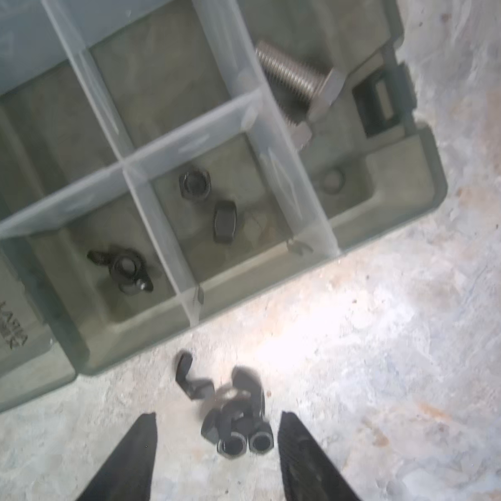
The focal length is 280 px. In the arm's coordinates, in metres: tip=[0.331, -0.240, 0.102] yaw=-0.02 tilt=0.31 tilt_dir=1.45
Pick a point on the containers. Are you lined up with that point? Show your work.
Containers: at (178, 139)
Where the gripper would land: (211, 323)
Offset right in the picture ≈ -0.014 m
Offset up in the picture ≈ 0.095 m
Picture right, in the arm's axes = (cos(yaw), sin(yaw)) = (cos(-0.02), sin(-0.02)) = (1.000, -0.020)
Picture up, in the arm's axes = (-sin(yaw), cos(yaw)) = (0.020, 1.000)
Move = offset right × picture right + offset up × picture up = -0.014 × (1.000, -0.020) + 0.095 × (0.020, 1.000) = (-0.012, 0.095) m
Target = tip + move = (0.331, -0.240) + (-0.012, 0.095) = (0.319, -0.145) m
Distance to move = √((-0.012)² + 0.095²) = 0.096 m
Lined up (within 0.02 m)? 0.096 ≥ 0.02, so no
